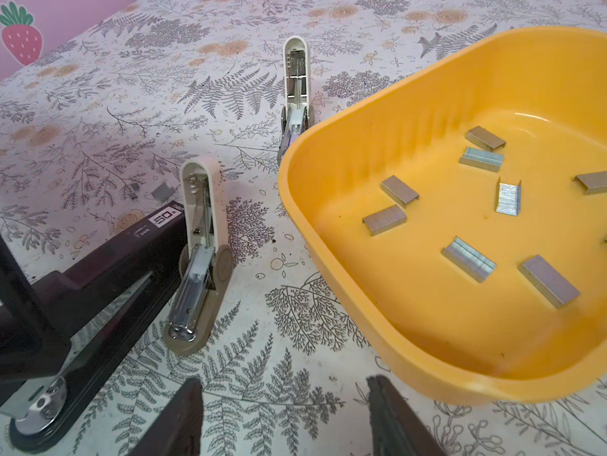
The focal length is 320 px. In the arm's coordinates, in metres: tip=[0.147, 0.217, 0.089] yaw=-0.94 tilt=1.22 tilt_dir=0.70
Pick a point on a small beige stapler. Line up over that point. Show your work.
Small beige stapler: pixel (198, 253)
Where the gripper would land: (314, 447)
Gap right in the image: about -0.068 m
Gap up in the image: about 0.099 m
Image right, in the arm's axes = (cos(yaw), sin(yaw)) = (cos(-0.94), sin(-0.94)) = (0.590, -0.808)
Image up, in the arm's axes = (-sin(yaw), cos(yaw)) = (0.808, 0.590)
Move = gap right * image right + gap up * image up = -0.068 * (0.590, -0.808) + 0.099 * (0.808, 0.590) = (0.040, 0.113) m
Goal = tip + move = (0.147, 0.217) + (0.040, 0.113) = (0.187, 0.330) m
Distance to move = sqrt(0.040^2 + 0.113^2) = 0.120 m
Lined up already (within 0.02 m)? 0.120 >= 0.02, so no
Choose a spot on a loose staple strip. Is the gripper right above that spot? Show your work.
Loose staple strip: pixel (162, 191)
Where the gripper would land: (314, 447)
Gap right in the image: about -0.126 m
Gap up in the image: about 0.184 m
Image right, in the arm's axes = (cos(yaw), sin(yaw)) = (cos(-0.94), sin(-0.94)) = (0.590, -0.808)
Image up, in the arm's axes = (-sin(yaw), cos(yaw)) = (0.808, 0.590)
Move = gap right * image right + gap up * image up = -0.126 * (0.590, -0.808) + 0.184 * (0.808, 0.590) = (0.074, 0.210) m
Goal = tip + move = (0.147, 0.217) + (0.074, 0.210) = (0.221, 0.427) m
Distance to move = sqrt(0.074^2 + 0.210^2) = 0.223 m
Lined up (within 0.02 m)? 0.223 >= 0.02, so no
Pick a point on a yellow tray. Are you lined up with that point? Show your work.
Yellow tray: pixel (427, 99)
Where the gripper would land: (314, 447)
Gap right in the image: about 0.099 m
Gap up in the image: about 0.184 m
Image right, in the arm's axes = (cos(yaw), sin(yaw)) = (cos(-0.94), sin(-0.94)) = (0.590, -0.808)
Image up, in the arm's axes = (-sin(yaw), cos(yaw)) = (0.808, 0.590)
Move = gap right * image right + gap up * image up = 0.099 * (0.590, -0.808) + 0.184 * (0.808, 0.590) = (0.207, 0.029) m
Goal = tip + move = (0.147, 0.217) + (0.207, 0.029) = (0.354, 0.246) m
Distance to move = sqrt(0.207^2 + 0.029^2) = 0.209 m
Lined up (within 0.02 m)? 0.209 >= 0.02, so no
